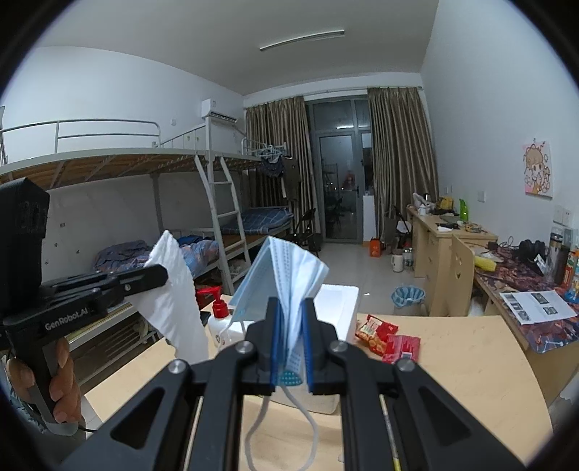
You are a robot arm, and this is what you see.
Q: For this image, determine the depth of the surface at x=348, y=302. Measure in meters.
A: The surface at x=348, y=302 sits about 0.35 m away.
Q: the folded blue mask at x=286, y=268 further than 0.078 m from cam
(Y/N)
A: Y.
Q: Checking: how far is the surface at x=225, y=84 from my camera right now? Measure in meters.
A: It's roughly 3.10 m from the lens.
